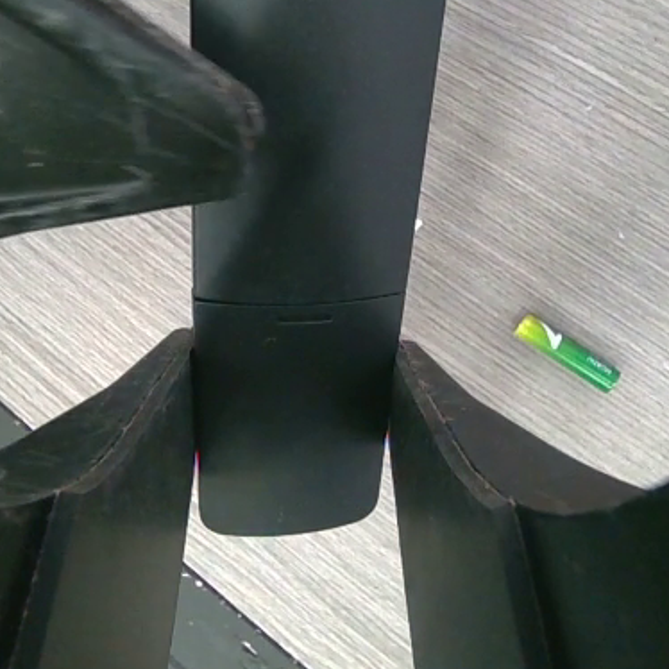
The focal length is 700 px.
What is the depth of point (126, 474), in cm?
8.6
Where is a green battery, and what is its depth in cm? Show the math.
Pixel: (532, 330)
Edge pixels: (521, 323), (616, 383)
Apparent size = sqrt((616 - 521)**2 + (383 - 323)**2) = 112 px
Physical size ~ 4.3 cm
Depth = focal length * physical size / apparent size = 700 * 4.3 / 112 = 26.9 cm
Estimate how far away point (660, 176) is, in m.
0.28
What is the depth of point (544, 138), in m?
0.29
